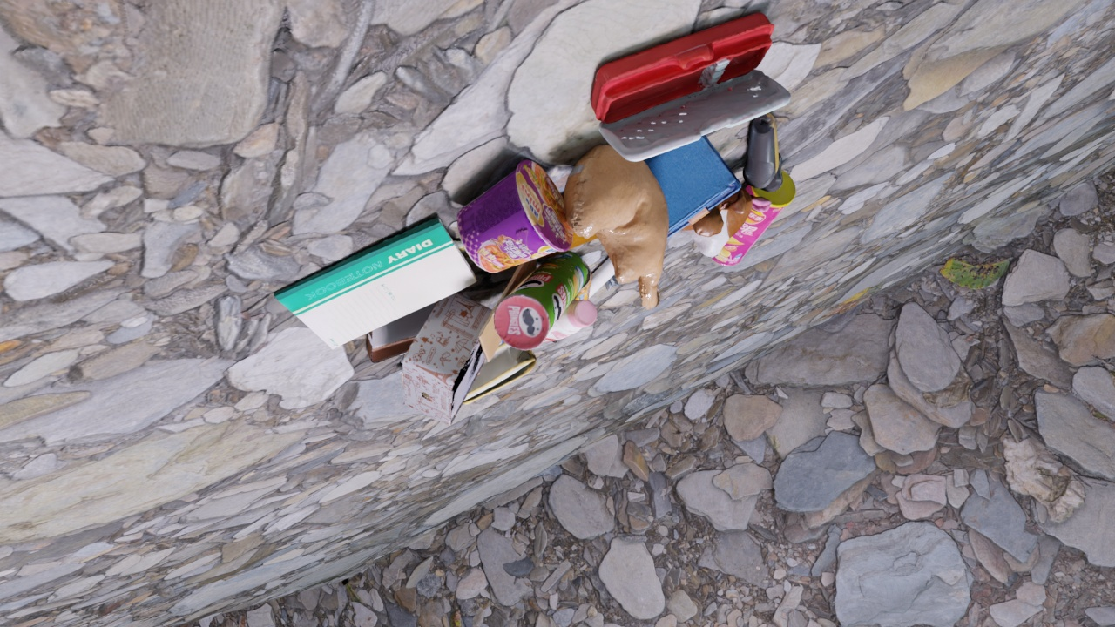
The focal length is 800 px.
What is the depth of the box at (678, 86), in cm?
82.6
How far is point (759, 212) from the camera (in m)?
1.276
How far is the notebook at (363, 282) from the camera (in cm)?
97.2
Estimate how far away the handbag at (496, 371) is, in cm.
152.8
